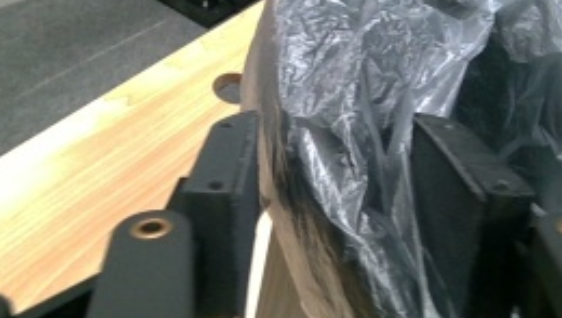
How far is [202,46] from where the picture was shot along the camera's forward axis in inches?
21.04

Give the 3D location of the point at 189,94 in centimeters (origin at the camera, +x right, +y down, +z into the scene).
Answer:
(-9.4, -6.7, 48.2)

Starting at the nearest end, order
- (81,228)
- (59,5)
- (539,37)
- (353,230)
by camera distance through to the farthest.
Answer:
(353,230) < (539,37) < (81,228) < (59,5)

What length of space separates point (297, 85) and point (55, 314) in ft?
0.200

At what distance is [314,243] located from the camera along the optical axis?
0.334 ft

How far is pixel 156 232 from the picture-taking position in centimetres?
7.1

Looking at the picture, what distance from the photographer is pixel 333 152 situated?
0.103 metres

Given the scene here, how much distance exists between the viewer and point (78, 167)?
40.5cm

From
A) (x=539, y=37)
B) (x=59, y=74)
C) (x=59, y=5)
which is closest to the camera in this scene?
(x=539, y=37)

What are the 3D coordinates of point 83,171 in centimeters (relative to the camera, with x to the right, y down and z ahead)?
(-16.7, 1.0, 40.3)

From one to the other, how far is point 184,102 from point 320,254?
39.5cm

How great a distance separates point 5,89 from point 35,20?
325 mm

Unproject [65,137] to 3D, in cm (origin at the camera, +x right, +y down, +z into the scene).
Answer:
(-19.1, -2.0, 42.2)

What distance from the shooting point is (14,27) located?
1.454 meters

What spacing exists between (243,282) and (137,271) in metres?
0.027

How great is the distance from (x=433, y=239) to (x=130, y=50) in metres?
1.522

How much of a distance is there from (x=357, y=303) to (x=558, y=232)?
4.1 cm

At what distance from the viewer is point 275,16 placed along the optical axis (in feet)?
0.376

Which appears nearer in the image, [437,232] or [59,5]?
[437,232]

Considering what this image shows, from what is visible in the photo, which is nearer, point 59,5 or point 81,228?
point 81,228

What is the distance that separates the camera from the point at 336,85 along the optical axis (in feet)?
0.372

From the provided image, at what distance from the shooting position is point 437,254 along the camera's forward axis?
0.275ft

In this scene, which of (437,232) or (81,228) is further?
(81,228)
